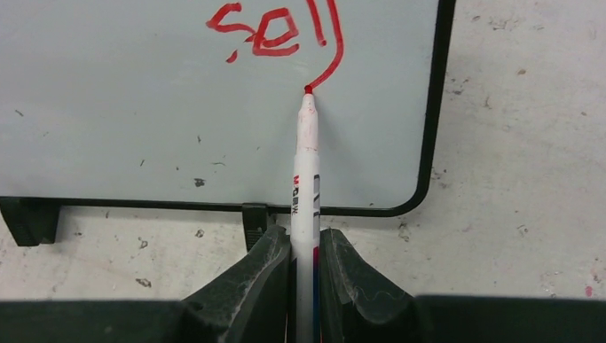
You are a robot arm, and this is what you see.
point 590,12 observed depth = 24cm
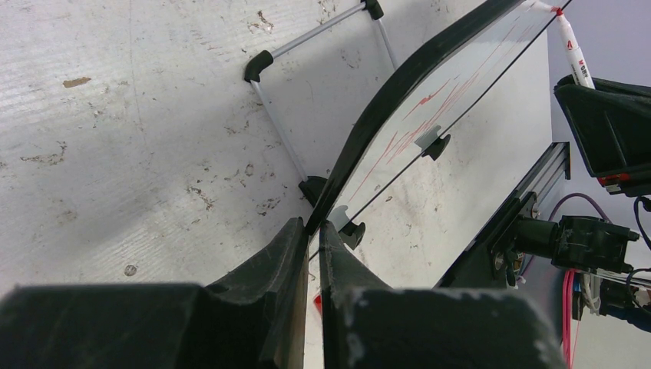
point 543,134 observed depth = 65cm
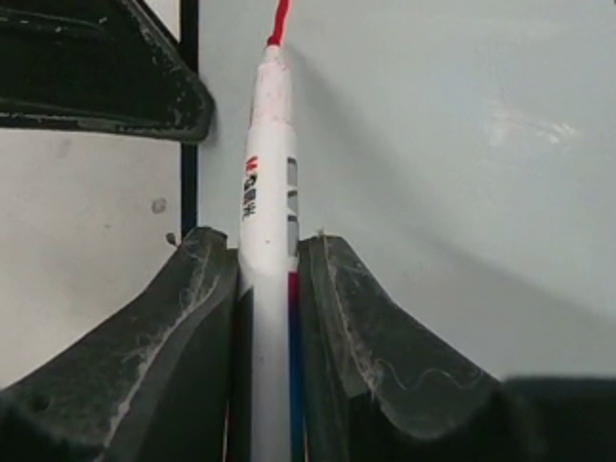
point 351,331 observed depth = 10cm
